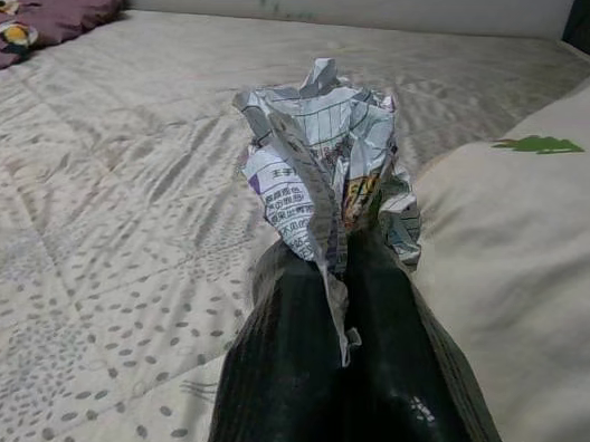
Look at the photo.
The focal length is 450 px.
depth at the point at 272,212 = 8.2 centimetres
viewer distance to the point at 494,372 = 24.4 centimetres
Euclidean distance the point at 108,141 to the point at 494,372 = 53.6 centimetres
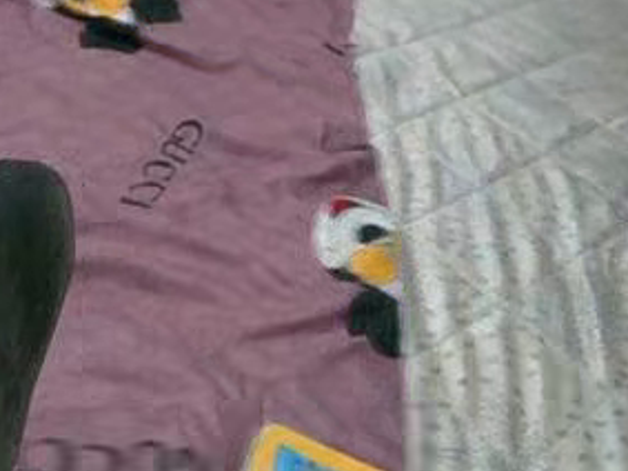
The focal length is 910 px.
depth at the point at 547,367 = 61.0 centimetres
viewer distance to the point at 107,387 = 45.0 centimetres
Euclidean distance the point at 595,458 to the point at 351,307 = 17.2 centimetres
